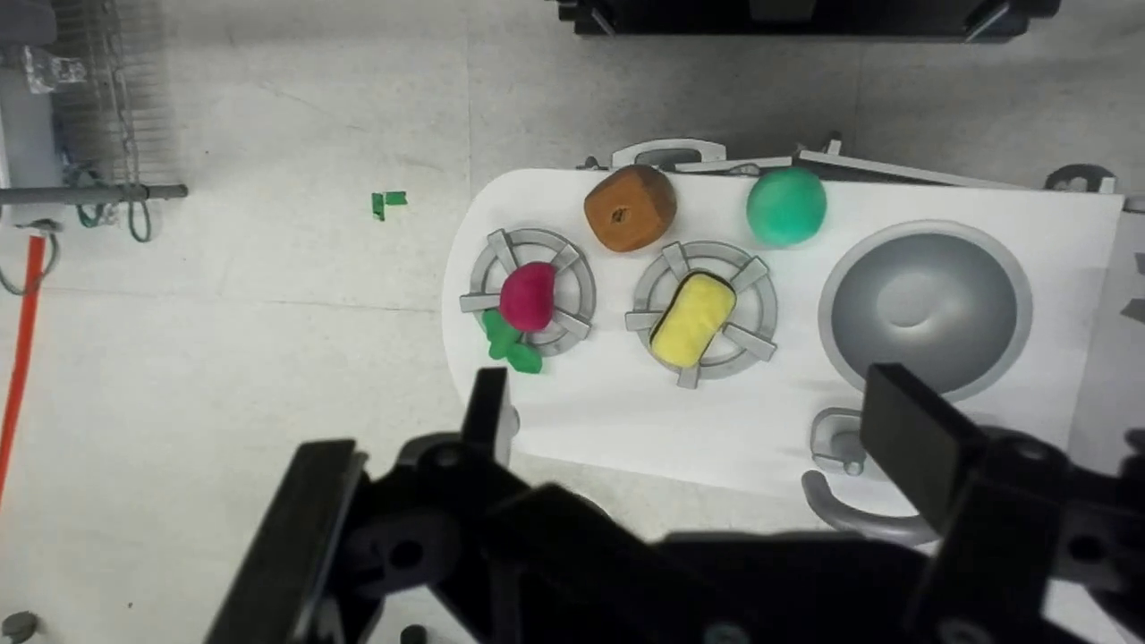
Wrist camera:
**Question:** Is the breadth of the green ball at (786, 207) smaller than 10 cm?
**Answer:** Yes.

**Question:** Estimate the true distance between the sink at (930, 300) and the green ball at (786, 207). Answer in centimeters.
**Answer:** Estimated: 15.7 cm.

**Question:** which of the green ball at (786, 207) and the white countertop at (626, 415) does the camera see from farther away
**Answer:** That would be the white countertop.

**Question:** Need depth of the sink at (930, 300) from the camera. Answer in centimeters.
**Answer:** Roughly 57.5 cm.

